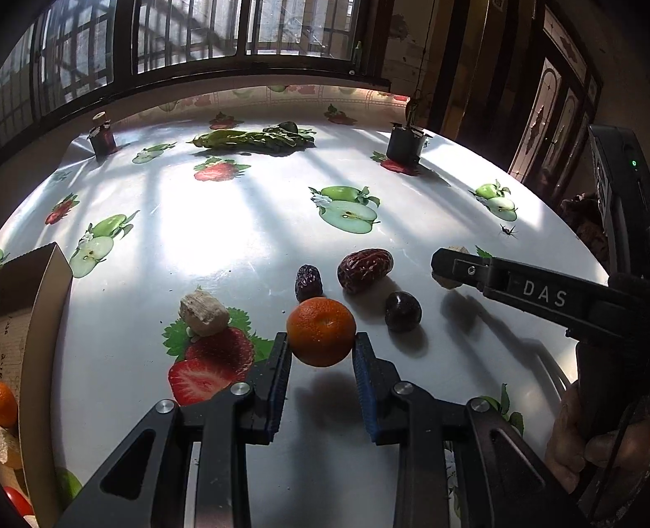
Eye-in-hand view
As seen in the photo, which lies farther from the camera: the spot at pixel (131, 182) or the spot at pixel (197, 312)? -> The spot at pixel (131, 182)
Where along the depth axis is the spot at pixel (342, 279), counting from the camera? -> 169 mm
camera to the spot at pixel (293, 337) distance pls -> 111 mm
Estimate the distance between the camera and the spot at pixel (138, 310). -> 140 mm
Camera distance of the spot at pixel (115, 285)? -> 150 mm
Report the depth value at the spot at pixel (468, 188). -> 359 mm
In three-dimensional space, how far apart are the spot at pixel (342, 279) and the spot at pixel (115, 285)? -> 177 mm
